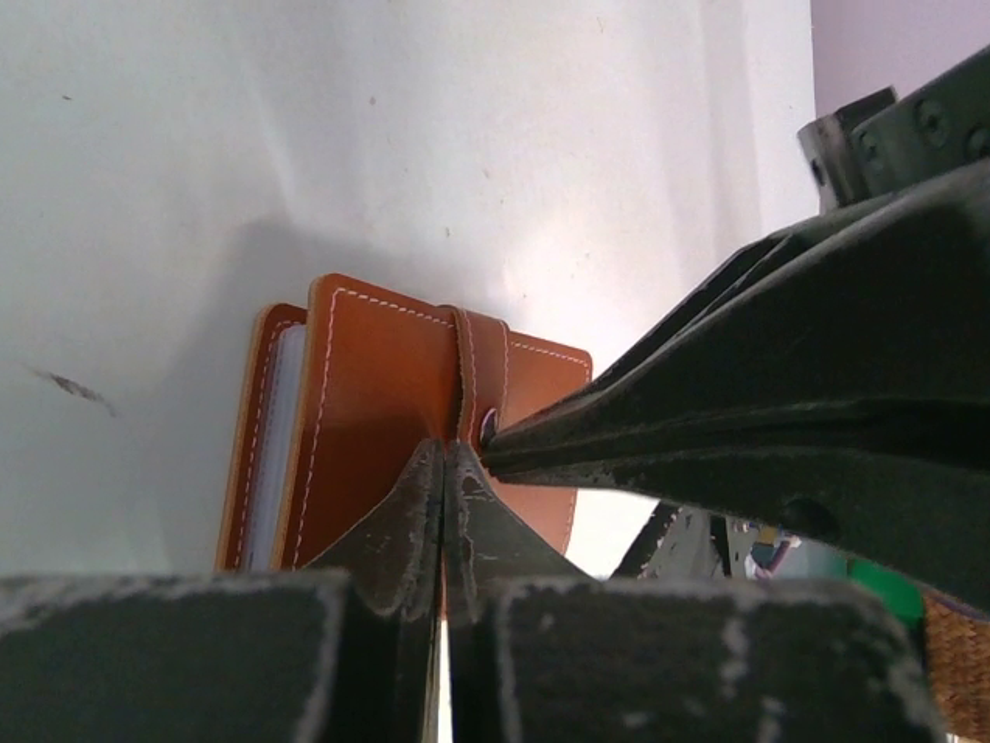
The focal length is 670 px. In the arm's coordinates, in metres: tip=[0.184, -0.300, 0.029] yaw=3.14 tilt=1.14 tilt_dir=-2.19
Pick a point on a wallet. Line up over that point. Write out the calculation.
Wallet: at (381, 372)
Going straight down, the gripper lands at: (443, 455)
Offset right in the image ≈ -0.018 m
Offset up in the image ≈ 0.019 m
Image right, in the arm's axes = (cos(yaw), sin(yaw)) = (cos(3.14), sin(3.14)) = (-1.000, 0.002)
Image up, in the arm's axes = (-sin(yaw), cos(yaw)) = (-0.002, -1.000)
Move = offset right × image right + offset up × image up = -0.018 × (-1.000, 0.002) + 0.019 × (-0.002, -1.000) = (0.018, -0.019) m
New position = tip + move = (0.184, -0.300) + (0.018, -0.019) = (0.202, -0.319) m
Distance to move = √(0.018² + (-0.019)²) = 0.026 m
Lined up before the move (within 0.02 m)? 0.026 ≥ 0.02, so no
